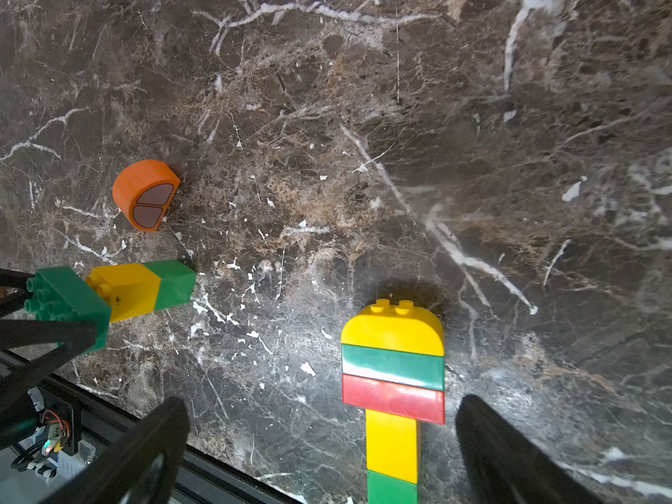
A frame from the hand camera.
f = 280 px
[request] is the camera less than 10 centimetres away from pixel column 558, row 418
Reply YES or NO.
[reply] NO
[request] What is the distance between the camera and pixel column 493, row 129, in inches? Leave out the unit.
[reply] 7.1
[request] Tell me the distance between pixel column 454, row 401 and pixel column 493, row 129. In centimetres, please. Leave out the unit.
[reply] 16.6
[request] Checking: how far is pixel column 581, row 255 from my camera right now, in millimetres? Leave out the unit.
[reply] 168
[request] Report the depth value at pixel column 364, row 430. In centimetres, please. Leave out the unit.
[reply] 22.2
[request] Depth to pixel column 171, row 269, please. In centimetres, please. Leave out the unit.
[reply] 26.4
